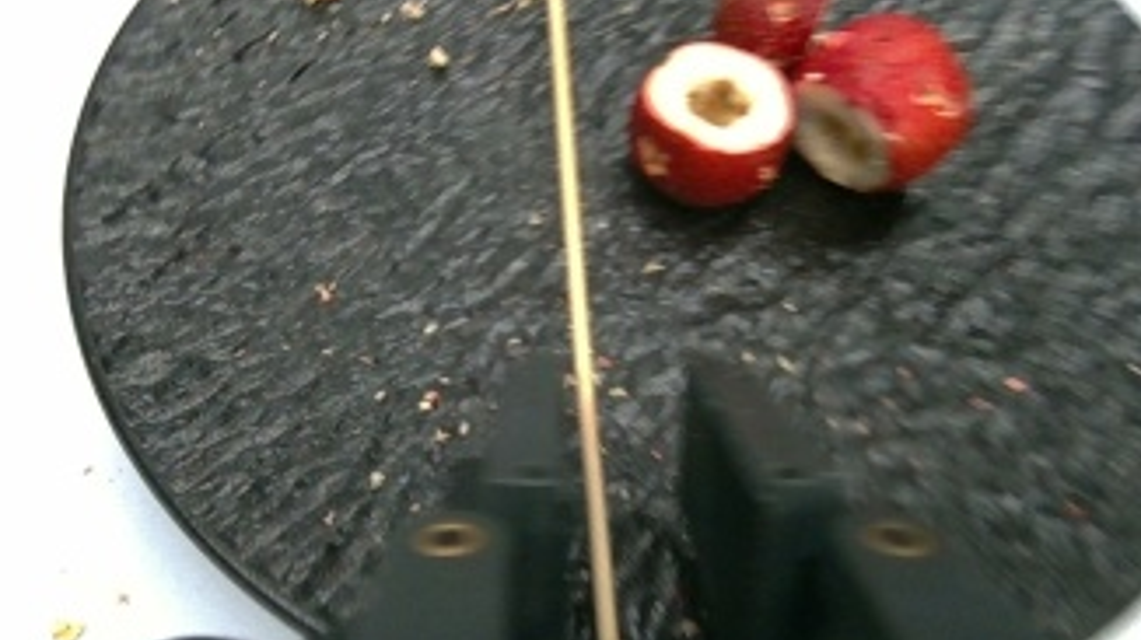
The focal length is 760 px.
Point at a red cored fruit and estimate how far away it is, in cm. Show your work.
Position in the image: (712, 106)
Edge pixels: (631, 124), (792, 124)
Size in pixels = 792 - 631 = 161 px
Actual size: about 2.8 cm
Depth = focal length * actual size / size in pixels = 760 * 2.8 / 161 = 13.2 cm
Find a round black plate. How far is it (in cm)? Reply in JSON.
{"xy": [995, 320], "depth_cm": 13.4}
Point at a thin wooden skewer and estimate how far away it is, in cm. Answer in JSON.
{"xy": [600, 543], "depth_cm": 11.1}
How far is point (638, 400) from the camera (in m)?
0.13
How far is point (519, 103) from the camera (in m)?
0.16
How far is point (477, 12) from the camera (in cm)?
16.4
